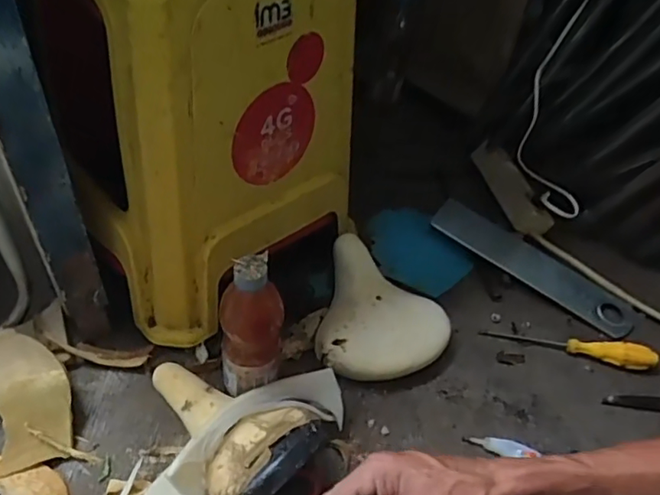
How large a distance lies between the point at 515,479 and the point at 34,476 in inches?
19.03

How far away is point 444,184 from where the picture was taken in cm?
101.5

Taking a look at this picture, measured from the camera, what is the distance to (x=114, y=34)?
477 millimetres

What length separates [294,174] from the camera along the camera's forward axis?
67.8 cm

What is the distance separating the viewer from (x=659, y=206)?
2.892 ft

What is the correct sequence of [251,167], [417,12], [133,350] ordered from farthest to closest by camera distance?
[417,12]
[133,350]
[251,167]

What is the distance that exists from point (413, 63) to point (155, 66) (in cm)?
79.4

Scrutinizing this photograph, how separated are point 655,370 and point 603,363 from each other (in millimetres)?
67

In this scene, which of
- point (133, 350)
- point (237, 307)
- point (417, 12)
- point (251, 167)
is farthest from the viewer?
point (417, 12)

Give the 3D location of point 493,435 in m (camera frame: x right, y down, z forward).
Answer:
(0.190, 0.226, 0.685)

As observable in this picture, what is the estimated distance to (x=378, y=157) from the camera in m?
0.989

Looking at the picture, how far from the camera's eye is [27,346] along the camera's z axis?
599mm

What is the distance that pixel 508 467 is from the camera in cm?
39.1

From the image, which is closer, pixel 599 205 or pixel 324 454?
pixel 324 454

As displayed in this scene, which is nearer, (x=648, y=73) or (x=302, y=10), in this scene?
(x=302, y=10)

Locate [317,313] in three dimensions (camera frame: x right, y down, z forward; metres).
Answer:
(-0.022, 0.093, 0.780)

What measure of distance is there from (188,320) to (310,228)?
204 mm

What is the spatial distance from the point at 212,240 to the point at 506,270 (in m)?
0.473

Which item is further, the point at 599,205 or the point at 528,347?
the point at 599,205

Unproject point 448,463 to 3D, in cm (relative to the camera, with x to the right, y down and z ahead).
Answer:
(7.9, 14.9, 38.9)

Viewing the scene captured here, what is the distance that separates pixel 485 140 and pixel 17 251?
0.783 meters

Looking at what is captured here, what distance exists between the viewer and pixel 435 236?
90.2 centimetres

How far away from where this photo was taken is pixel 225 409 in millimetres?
586
